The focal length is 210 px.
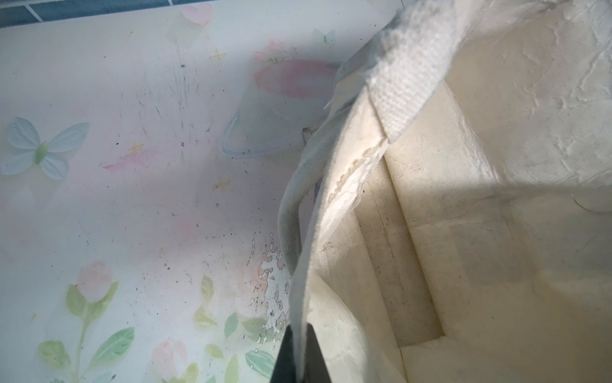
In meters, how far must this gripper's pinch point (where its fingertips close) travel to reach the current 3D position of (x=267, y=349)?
0.214

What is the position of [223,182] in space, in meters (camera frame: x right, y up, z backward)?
(-0.112, 0.030, -0.313)

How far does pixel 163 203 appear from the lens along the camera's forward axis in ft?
0.978

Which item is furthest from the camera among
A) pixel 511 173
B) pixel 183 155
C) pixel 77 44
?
pixel 77 44

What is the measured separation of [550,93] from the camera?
176 millimetres

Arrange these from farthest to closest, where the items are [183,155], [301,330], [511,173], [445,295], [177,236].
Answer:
1. [183,155]
2. [177,236]
3. [445,295]
4. [511,173]
5. [301,330]

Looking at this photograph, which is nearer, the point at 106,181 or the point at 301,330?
the point at 301,330

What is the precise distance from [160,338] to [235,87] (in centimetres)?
34.9

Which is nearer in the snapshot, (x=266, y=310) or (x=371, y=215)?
(x=266, y=310)

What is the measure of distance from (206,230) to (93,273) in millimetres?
143

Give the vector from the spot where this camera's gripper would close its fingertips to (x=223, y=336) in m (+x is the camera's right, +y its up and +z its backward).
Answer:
(-0.095, -0.103, -0.174)

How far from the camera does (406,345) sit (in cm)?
27.4

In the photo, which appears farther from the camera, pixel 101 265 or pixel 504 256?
pixel 101 265

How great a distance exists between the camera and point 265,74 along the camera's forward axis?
36.3 centimetres

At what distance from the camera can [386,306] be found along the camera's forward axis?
284mm

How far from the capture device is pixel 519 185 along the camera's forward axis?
0.218 metres

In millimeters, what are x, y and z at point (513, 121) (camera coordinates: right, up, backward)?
(202, 74, -204)

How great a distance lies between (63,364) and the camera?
246 millimetres

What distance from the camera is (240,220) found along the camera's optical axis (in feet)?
0.992

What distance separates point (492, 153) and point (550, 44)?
9.1 centimetres

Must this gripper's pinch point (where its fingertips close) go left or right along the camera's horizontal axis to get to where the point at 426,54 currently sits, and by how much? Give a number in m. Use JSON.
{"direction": "right", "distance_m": 0.038}

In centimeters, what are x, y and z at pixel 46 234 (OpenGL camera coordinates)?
(-32.3, -3.5, -27.2)

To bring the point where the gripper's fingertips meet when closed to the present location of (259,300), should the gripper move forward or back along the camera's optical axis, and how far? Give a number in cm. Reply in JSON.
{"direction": "forward", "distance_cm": 18.7}

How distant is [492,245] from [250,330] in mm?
295

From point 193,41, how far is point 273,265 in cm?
37.2

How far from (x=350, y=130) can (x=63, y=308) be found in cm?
38.2

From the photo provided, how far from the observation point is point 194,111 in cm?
33.5
